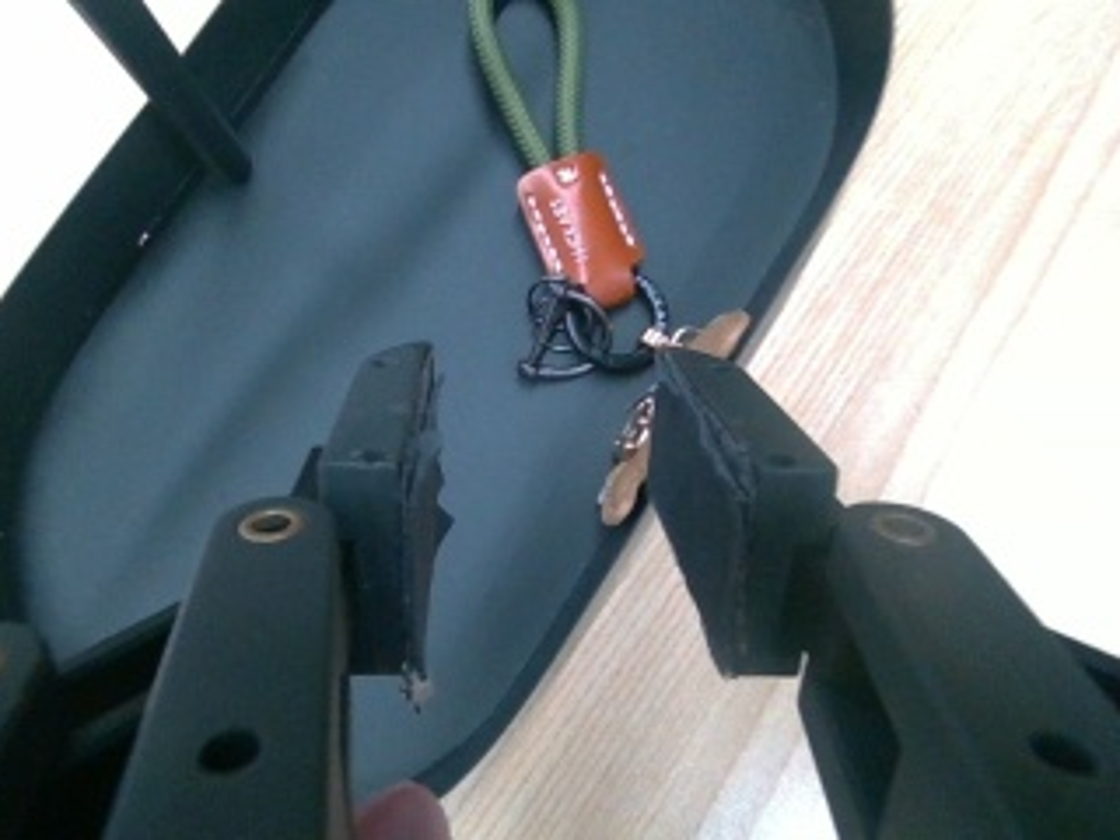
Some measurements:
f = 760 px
Report the longest visible dimension of the tan leather charm. Roughly is fine. about 41 millimetres
How wide is the tan leather charm, so I know how far to open the claw? Roughly is fine. about 26 millimetres
Estimate depth: the black tray. Roughly is fine. about 209 millimetres
